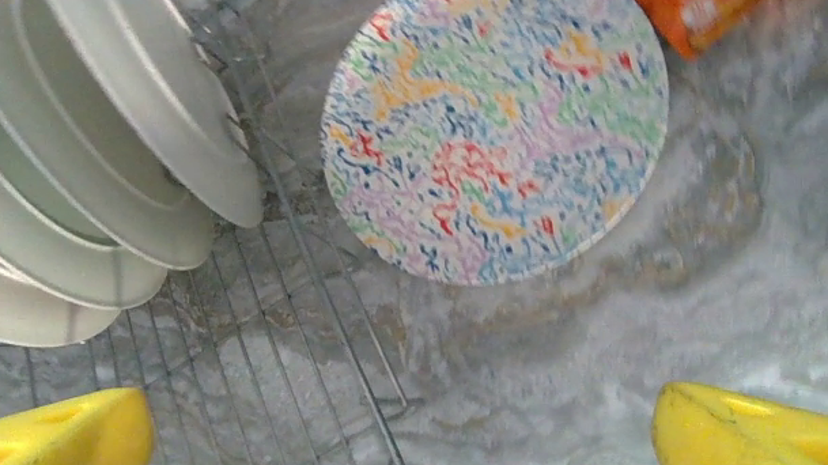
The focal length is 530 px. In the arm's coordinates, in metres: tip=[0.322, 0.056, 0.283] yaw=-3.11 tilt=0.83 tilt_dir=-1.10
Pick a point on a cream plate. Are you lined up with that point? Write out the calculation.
Cream plate: at (44, 95)
Going straight down, the gripper lands at: (588, 378)
Offset right in the picture ≈ -0.236 m
Offset up in the picture ≈ 0.152 m
Picture right, in the arm's axes = (cos(yaw), sin(yaw)) = (cos(-3.11), sin(-3.11)) = (-1.000, -0.032)
Picture up, in the arm's axes = (-sin(yaw), cos(yaw)) = (0.032, -1.000)
Move = offset right × picture right + offset up × picture up = -0.236 × (-1.000, -0.032) + 0.152 × (0.032, -1.000) = (0.241, -0.144) m
Goal = tip + move = (0.322, 0.056) + (0.241, -0.144) = (0.563, -0.088) m
Distance to move = √(0.241² + (-0.144)²) = 0.281 m
Lined up (within 0.02 m)? 0.281 ≥ 0.02, so no
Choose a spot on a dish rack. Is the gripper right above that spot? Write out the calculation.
Dish rack: at (257, 359)
Going straight down, the gripper lands at: (588, 378)
Offset right in the picture ≈ -0.249 m
Offset up in the picture ≈ 0.017 m
Picture right, in the arm's axes = (cos(yaw), sin(yaw)) = (cos(-3.11), sin(-3.11)) = (-1.000, -0.032)
Picture up, in the arm's axes = (-sin(yaw), cos(yaw)) = (0.032, -1.000)
Move = offset right × picture right + offset up × picture up = -0.249 × (-1.000, -0.032) + 0.017 × (0.032, -1.000) = (0.250, -0.009) m
Goal = tip + move = (0.322, 0.056) + (0.250, -0.009) = (0.572, 0.047) m
Distance to move = √(0.250² + (-0.009)²) = 0.250 m
Lined up (within 0.02 m)? 0.250 ≥ 0.02, so no
